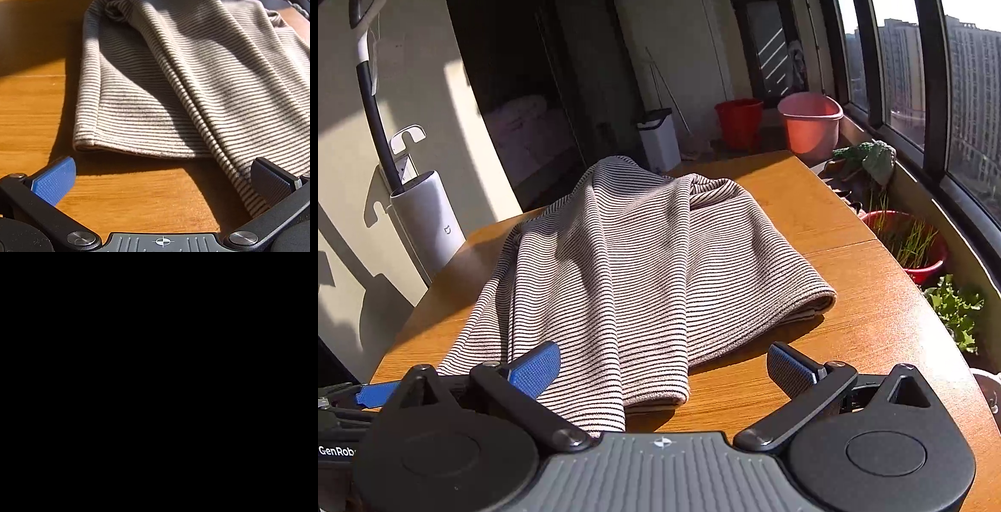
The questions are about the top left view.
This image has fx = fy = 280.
**Are the camera and point (x=88, y=169) separated by more than 0.1 m? Yes or no?**
Yes

**Determine the distance from point (x=201, y=87) to the grey striped garment at (x=190, y=77).**
approx 0.011 m

**What's the distance between point (x=88, y=169) and point (x=308, y=153)?**
About 0.156 m apart.

**For this image, determine the depth of the grey striped garment at (x=190, y=77).**
Depth: 0.211 m.

**What's the length of the vector from point (x=190, y=73) to point (x=95, y=79)?**
Close to 0.076 m.

**Which is at less depth: point (x=308, y=153) or point (x=201, y=87)?**
Should be point (x=308, y=153).

